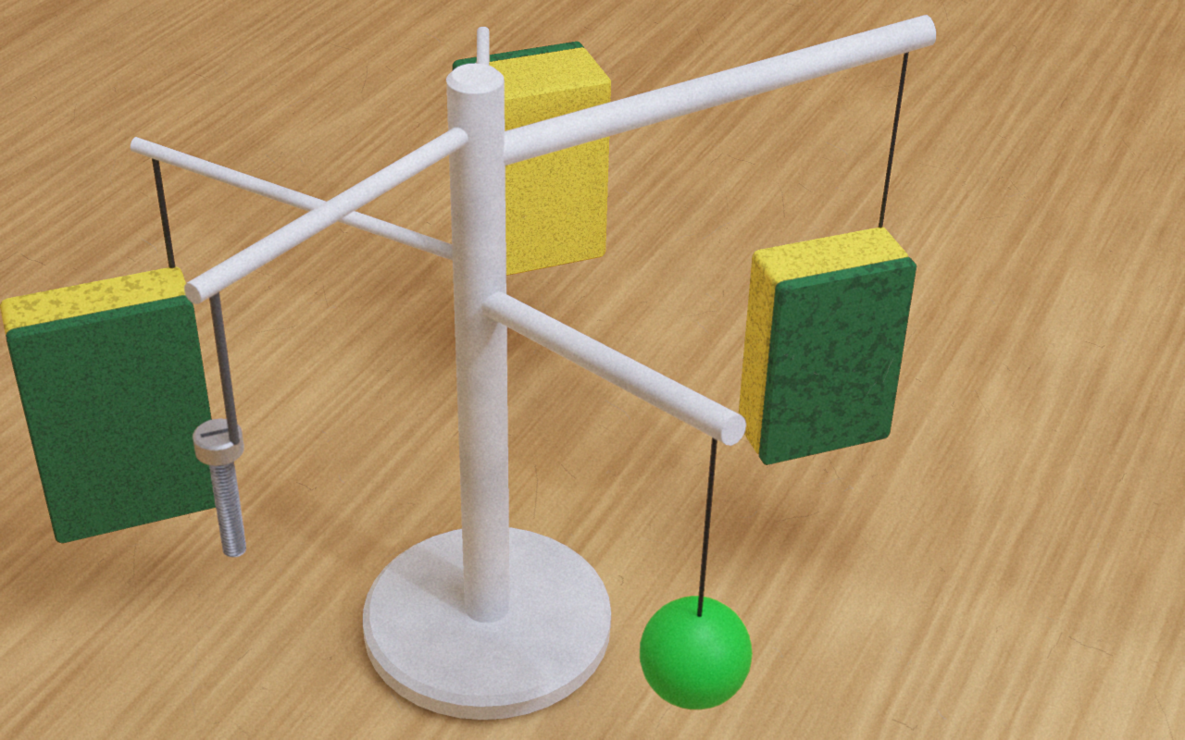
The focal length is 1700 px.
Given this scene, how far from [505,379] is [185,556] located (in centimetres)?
20.8

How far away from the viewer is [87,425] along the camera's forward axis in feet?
2.161

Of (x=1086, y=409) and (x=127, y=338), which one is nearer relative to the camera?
(x=127, y=338)

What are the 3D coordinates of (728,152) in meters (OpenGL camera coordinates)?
(0.085, 0.136, -1.061)

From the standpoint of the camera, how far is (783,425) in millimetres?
687

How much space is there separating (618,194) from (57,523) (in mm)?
441

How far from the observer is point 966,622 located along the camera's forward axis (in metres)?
0.745

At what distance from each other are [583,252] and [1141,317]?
32.6 cm

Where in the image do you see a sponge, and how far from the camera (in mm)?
(824, 343), 668 mm

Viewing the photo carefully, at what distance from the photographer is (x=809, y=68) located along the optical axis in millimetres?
613

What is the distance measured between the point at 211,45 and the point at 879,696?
27.03 inches

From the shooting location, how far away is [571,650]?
0.708 m

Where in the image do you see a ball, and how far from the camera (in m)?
(695, 653), 0.580 m

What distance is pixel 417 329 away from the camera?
907 millimetres

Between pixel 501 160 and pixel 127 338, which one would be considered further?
pixel 127 338

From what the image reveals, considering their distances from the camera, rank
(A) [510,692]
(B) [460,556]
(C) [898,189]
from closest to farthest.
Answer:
(A) [510,692] < (B) [460,556] < (C) [898,189]

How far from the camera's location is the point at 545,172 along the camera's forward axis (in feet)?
2.563

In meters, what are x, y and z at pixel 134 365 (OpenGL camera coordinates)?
(-0.175, 0.002, -0.651)

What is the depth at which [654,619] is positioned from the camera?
0.595 meters
